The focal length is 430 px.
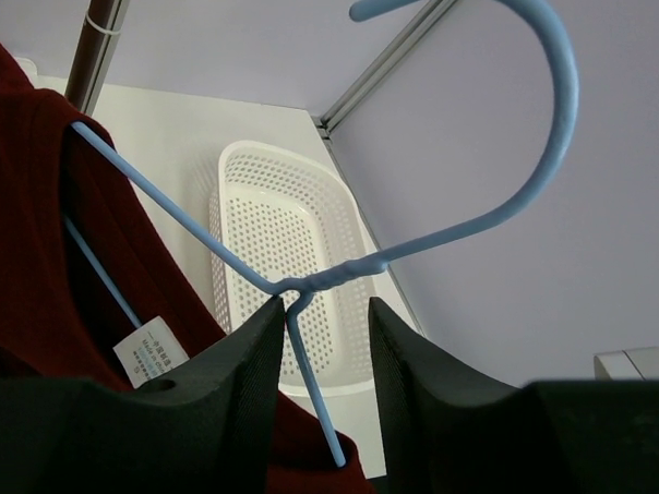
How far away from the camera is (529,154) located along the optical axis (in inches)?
26.80

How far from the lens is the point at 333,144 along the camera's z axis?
947 millimetres

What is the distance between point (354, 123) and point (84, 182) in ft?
2.550

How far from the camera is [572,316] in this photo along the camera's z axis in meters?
0.667

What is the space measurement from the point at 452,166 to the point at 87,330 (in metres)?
0.688

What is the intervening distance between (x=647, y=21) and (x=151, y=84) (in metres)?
0.696

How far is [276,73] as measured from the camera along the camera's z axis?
0.743m

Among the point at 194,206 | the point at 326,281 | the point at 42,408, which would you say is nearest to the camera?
the point at 42,408

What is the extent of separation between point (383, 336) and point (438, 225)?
72.4 cm

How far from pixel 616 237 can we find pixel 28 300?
699 mm

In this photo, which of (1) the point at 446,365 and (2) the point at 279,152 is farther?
(2) the point at 279,152

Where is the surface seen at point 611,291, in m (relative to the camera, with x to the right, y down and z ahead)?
(0.422, 0.067, 0.627)

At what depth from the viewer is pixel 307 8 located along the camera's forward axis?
0.637 meters

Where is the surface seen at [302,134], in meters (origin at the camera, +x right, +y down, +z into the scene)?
(-0.052, -0.220, 0.838)

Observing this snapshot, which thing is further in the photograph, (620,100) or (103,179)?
(620,100)

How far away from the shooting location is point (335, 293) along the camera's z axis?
67.4 centimetres

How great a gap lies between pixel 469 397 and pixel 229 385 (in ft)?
0.134

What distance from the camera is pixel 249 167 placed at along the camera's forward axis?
628mm

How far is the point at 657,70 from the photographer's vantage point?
1.837ft

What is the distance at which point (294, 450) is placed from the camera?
178 mm

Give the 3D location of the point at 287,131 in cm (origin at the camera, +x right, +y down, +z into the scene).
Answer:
(-8.0, -22.0, 81.3)

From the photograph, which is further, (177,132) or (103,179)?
(177,132)

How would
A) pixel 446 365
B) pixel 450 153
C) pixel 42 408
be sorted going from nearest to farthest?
pixel 42 408
pixel 446 365
pixel 450 153
